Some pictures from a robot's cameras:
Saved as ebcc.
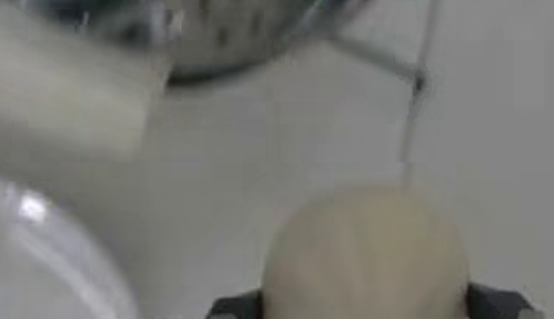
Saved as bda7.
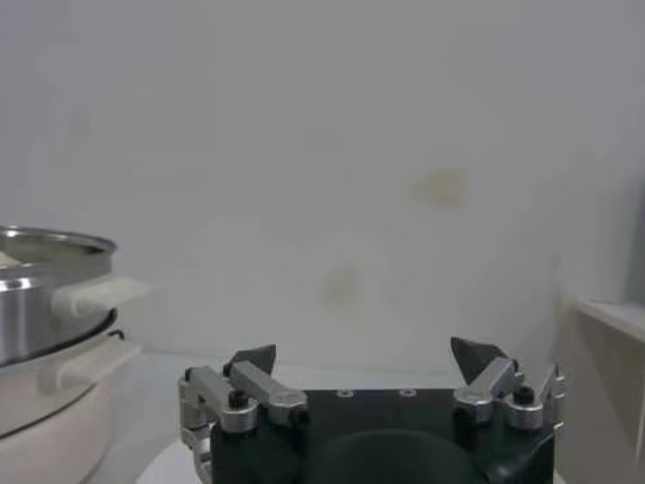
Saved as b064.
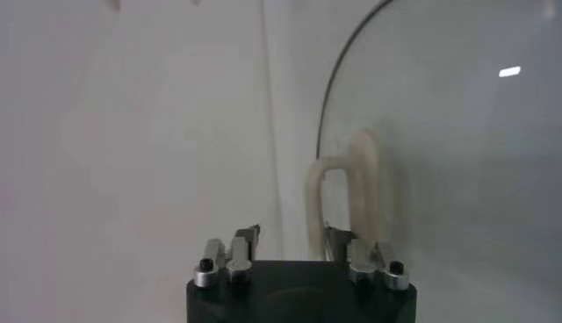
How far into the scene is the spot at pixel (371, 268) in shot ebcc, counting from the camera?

Approx. 0.221 m

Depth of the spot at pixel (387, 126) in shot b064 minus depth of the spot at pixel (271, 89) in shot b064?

Approx. -0.261 m

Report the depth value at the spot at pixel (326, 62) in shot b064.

Approx. 0.305 m

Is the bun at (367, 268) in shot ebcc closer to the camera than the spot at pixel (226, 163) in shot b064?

Yes

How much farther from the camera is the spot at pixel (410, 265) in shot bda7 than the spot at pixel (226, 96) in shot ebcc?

0.186 m

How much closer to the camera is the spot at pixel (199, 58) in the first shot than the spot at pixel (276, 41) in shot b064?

0.097 m

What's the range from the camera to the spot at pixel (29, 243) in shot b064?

Approx. 0.473 m

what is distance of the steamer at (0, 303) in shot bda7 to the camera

Approx. 0.318 m

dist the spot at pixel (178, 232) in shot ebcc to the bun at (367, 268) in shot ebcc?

Approx. 0.297 m

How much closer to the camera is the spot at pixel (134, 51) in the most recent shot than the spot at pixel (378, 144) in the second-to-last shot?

0.212 m

